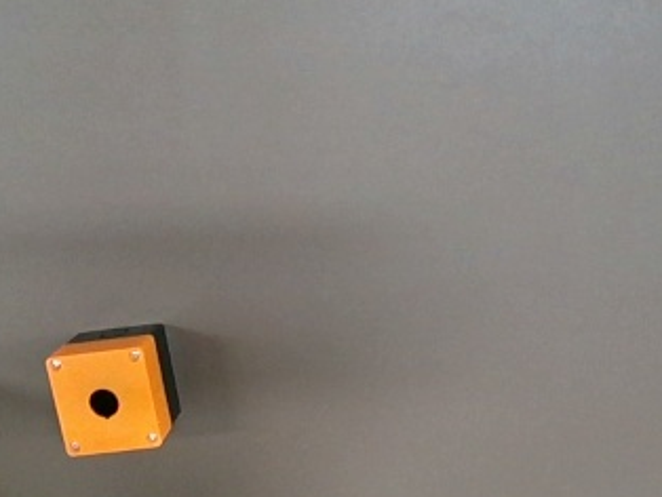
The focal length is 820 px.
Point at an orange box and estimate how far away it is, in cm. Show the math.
Location: (114, 388)
Opposite edges: (56, 401), (174, 381)
Size in pixels = sqrt((174 - 56)**2 + (401 - 381)**2) = 120 px
Real size ~ 8.6 cm
Depth = focal length * real size / size in pixels = 820 * 8.6 / 120 = 58.8 cm
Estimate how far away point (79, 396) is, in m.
0.587
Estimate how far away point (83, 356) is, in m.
0.581
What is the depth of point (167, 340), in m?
0.644
